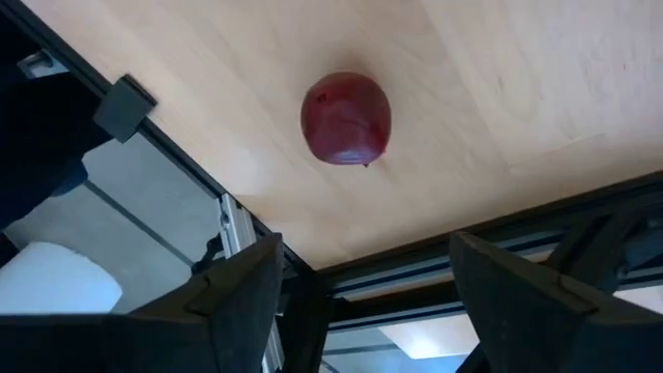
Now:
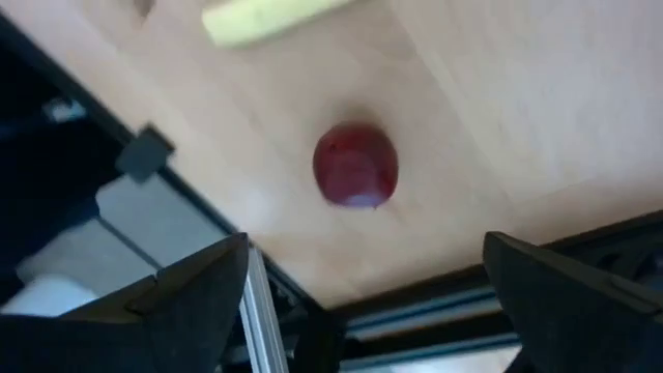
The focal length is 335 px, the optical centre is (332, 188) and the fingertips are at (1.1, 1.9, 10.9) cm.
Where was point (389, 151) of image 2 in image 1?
[381, 104]
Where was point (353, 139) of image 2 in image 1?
[344, 90]
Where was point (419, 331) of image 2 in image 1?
[407, 291]
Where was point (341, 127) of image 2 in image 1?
[331, 77]
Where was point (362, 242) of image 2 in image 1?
[352, 203]
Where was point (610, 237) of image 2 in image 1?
[606, 198]
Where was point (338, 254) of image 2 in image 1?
[328, 215]
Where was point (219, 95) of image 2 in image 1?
[201, 43]
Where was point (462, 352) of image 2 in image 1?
[446, 314]
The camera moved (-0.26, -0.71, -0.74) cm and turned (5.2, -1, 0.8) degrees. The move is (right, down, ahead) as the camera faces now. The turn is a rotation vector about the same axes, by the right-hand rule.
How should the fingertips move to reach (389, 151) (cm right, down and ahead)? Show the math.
In image 1: (381, 104)
Lens distortion: small
Without the rotation = (381, 104) rotated by (-5.2, 1, -0.8) degrees = (385, 135)
Disparity in y = 135 - 151 = -16 px
Pixels from centre = 135 - 188 = -53 px
Depth = (focal length * move down - pixels from centre * move ahead) / disparity = (335 * (-0.71) - (-53) * (-0.74)) / (-16) = (-237.85 - 39.22) / (-16) = -277.07 / (-16) = 17.3 cm
Right of the camera = (x - centre x) * depth / focal length = (389 - 332) * 17.3 / 335 = 2.9 cm
Down from the camera = (y - centre y) * depth / focal length = (151 - 188) * 17.3 / 335 = -1.9 cm
Offset = (right, down, depth) - fingertips = (2.9, -1.9, 17.3) - (1.1, 1.9, 10.9) = (1.8, -3.8, 6.4) cm
Between the fingers? no
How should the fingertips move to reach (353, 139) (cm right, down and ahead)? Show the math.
In image 1: (344, 90)
Lens distortion: small
Without the rotation = (344, 90) rotated by (-5.2, 1, -0.8) degrees = (348, 122)
Disparity in y = 122 - 139 = -17 px
Pixels from centre = 122 - 188 = -66 px
Depth = (focal length * move down - pixels from centre * move ahead) / disparity = (335 * (-0.71) - (-66) * (-0.74)) / (-17) = (-237.85 - 48.84) / (-17) = -286.69 / (-17) = 16.9 cm
Right of the camera = (x - centre x) * depth / focal length = (353 - 332) * 16.9 / 335 = 1.1 cm
Down from the camera = (y - centre y) * depth / focal length = (139 - 188) * 16.9 / 335 = -2.5 cm
Offset = (right, down, depth) - fingertips = (1.1, -2.5, 16.9) - (1.1, 1.9, 10.9) = (0.0, -4.4, 6.0) cm
Between the fingers? no
